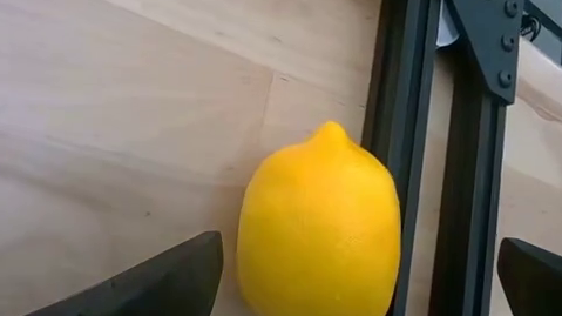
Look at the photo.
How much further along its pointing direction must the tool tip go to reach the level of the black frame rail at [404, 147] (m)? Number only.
0.070
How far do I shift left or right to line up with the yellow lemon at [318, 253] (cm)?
left: 1.4
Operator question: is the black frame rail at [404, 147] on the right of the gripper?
yes
